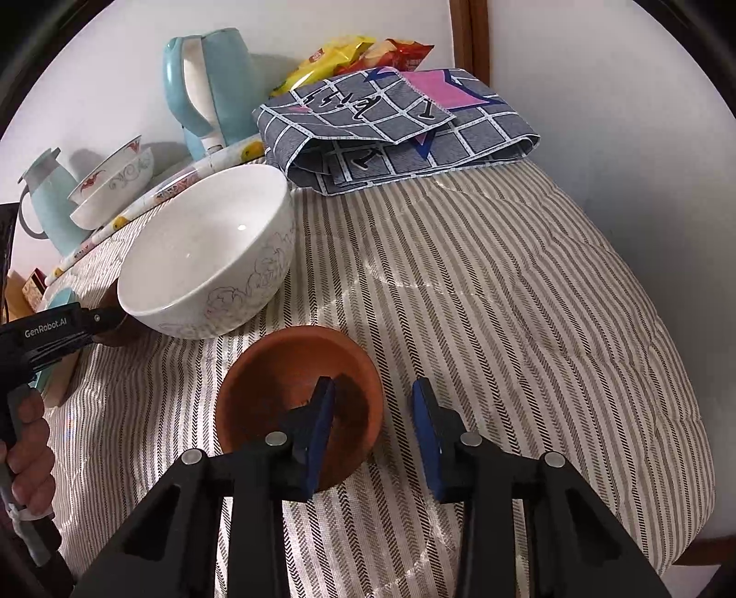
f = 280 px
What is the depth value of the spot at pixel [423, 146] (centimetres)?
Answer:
I'd say 23.0 cm.
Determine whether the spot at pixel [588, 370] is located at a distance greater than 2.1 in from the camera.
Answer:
Yes
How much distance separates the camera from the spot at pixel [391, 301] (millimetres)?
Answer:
Looks like 159 mm.
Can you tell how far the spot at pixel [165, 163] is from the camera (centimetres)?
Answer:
The spot at pixel [165, 163] sits about 39.6 cm away.
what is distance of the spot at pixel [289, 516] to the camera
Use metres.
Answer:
0.102 m from the camera.
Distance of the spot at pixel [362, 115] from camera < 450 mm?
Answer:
Yes
